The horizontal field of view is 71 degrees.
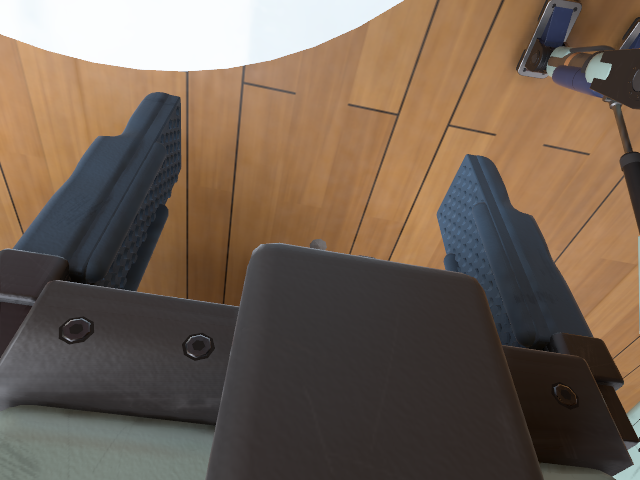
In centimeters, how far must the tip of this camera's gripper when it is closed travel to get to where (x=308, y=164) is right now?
108.2

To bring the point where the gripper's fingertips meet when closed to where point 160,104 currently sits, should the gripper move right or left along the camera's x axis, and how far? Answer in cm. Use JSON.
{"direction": "left", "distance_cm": 4.8}

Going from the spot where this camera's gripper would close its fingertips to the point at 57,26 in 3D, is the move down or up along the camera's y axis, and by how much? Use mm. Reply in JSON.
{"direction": "up", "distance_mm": 210}

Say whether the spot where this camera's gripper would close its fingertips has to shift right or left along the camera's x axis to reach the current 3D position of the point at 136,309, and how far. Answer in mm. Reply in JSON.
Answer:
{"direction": "left", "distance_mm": 29}

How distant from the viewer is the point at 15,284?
0.258ft

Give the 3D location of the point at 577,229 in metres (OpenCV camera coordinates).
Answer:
(0.775, -0.032, 1.347)

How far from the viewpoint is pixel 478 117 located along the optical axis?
1.113m

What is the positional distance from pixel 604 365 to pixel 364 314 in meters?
0.071

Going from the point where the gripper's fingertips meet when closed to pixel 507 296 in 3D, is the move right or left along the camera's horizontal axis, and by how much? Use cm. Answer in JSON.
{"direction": "right", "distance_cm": 4.5}

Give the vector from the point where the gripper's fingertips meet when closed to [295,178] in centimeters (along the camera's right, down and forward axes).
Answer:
(-6.9, -14.5, 110.0)

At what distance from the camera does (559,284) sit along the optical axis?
11.1cm

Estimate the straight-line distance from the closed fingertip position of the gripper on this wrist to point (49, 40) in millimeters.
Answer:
509

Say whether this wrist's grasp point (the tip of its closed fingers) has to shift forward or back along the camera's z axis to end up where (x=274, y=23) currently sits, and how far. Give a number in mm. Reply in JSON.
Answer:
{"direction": "forward", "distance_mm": 333}

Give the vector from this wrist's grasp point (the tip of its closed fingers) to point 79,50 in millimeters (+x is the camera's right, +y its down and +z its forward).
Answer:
(-277, -191, 360)

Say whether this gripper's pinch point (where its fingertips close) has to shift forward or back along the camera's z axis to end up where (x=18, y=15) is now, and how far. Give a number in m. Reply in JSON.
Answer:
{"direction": "forward", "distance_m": 0.336}

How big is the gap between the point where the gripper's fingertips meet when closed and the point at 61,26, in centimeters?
49.4

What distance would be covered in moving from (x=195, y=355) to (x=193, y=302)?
1.0 cm

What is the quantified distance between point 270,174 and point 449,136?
0.489 m

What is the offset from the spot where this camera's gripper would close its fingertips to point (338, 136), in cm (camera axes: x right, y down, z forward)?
(4.8, -24.1, 100.6)

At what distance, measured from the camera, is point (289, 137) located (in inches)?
46.00
